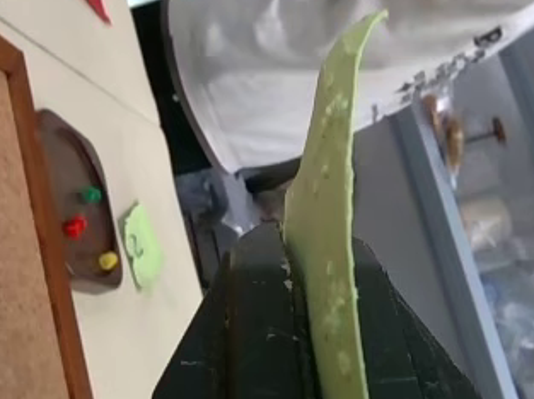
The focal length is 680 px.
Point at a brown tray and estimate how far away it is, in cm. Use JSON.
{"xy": [69, 166], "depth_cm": 35.5}
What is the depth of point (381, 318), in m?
0.068
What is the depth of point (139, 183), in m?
0.510
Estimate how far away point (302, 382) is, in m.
0.063
